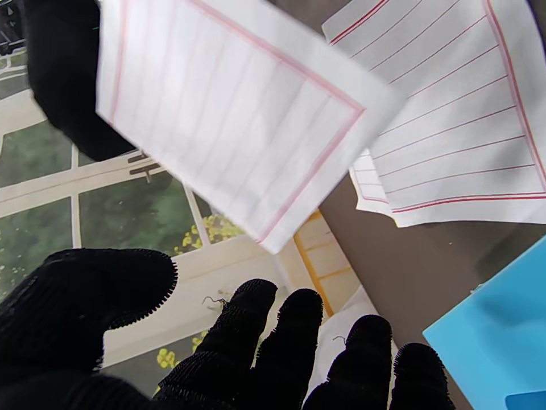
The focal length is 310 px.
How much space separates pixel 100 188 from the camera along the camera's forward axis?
579 mm

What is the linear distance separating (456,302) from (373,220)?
12.8cm

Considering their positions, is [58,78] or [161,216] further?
[161,216]

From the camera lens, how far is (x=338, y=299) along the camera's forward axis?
1.628ft

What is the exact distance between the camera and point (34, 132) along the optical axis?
2.199 ft

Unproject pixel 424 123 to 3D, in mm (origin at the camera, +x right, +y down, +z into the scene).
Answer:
(105, -57, 228)

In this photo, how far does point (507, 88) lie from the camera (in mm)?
169

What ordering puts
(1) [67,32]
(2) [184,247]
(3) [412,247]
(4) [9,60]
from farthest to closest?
(4) [9,60], (2) [184,247], (3) [412,247], (1) [67,32]

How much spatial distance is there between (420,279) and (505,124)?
19.0cm

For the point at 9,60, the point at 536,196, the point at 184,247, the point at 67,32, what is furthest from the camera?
the point at 9,60

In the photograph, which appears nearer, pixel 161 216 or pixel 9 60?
pixel 161 216

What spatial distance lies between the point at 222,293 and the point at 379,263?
0.766ft

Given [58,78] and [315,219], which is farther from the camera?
[315,219]

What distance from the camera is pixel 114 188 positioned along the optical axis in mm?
577

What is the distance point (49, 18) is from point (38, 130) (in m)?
0.593

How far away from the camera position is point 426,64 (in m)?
0.211

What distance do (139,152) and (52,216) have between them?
208 millimetres

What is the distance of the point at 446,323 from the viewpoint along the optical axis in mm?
193

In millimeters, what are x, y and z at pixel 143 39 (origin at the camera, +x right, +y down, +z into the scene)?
(-82, -105, 195)

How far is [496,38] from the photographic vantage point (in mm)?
165

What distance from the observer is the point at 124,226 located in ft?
1.718

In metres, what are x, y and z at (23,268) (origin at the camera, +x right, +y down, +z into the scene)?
(-0.405, 0.103, 0.469)

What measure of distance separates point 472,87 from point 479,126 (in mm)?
22
